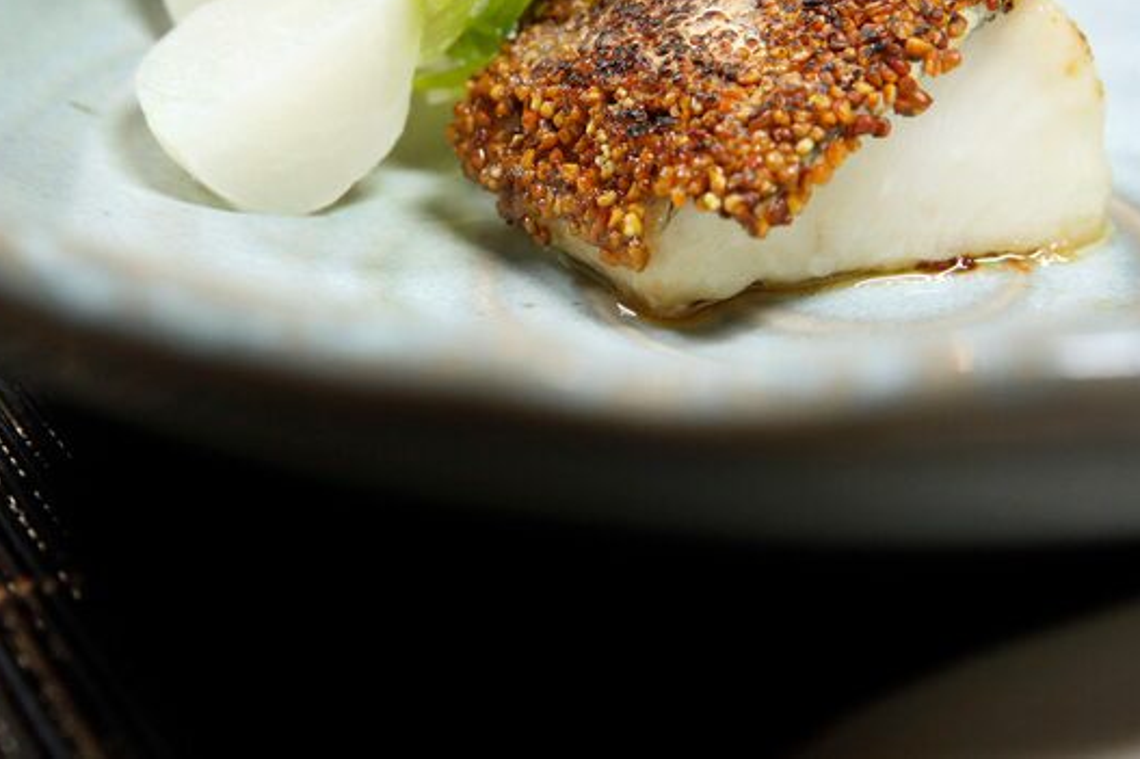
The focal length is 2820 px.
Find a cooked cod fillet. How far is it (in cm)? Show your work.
Location: (788, 94)
Edges: (470, 87), (1099, 100)
Apparent size = √((1099 − 470)² + (100 − 87)²) = 629 px
Actual size ≈ 7.0 cm
Distance from the camera = focal length × actual size / apparent size = 2820 × 7.0 / 629 = 31.4 cm
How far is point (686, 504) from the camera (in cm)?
23.6
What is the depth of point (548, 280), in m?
0.317
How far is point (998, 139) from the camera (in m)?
0.316
